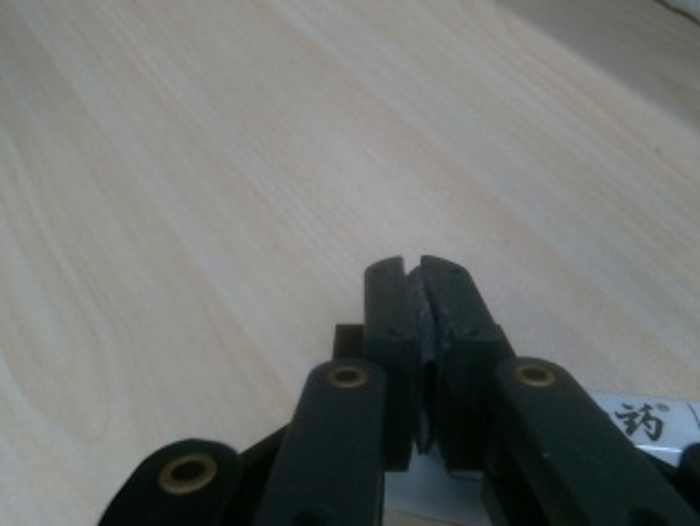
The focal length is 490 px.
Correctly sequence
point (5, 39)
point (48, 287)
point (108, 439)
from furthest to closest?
point (5, 39)
point (48, 287)
point (108, 439)

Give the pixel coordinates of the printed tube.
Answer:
(676, 426)

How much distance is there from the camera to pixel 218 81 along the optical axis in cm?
17.9

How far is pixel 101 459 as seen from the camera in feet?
0.431

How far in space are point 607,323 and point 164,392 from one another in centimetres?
12.1

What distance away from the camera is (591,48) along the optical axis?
0.160m

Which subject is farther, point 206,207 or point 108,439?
point 206,207

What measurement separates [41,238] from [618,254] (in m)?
0.179

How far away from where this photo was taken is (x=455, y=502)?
0.088m

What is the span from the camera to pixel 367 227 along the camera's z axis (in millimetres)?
147

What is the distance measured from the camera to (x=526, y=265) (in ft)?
0.441

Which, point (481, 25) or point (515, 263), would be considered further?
point (481, 25)

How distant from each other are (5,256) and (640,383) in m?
0.194

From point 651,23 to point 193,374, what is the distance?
186mm

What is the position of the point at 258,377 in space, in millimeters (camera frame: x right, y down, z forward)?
(-25, 31, 134)

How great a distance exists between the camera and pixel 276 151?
0.163 metres

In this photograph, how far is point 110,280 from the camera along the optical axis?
153 millimetres

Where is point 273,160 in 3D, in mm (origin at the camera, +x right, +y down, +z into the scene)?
(-25, -34, 161)
